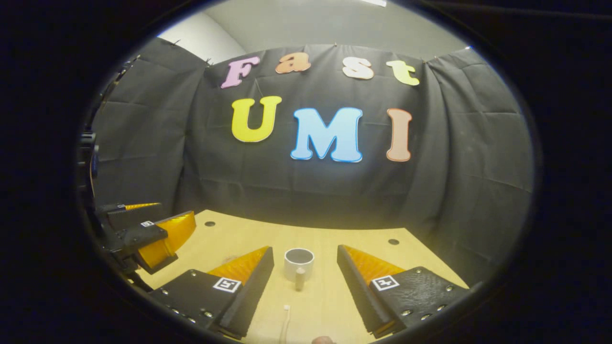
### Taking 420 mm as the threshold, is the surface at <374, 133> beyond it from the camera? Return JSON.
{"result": true}

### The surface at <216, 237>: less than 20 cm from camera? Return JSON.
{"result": false}

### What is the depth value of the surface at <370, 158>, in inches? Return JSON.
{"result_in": 27.5}

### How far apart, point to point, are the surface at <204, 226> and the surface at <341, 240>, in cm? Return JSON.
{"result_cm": 60.6}

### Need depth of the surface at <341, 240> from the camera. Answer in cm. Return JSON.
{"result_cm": 58.9}

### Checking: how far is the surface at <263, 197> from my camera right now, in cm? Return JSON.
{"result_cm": 79.9}

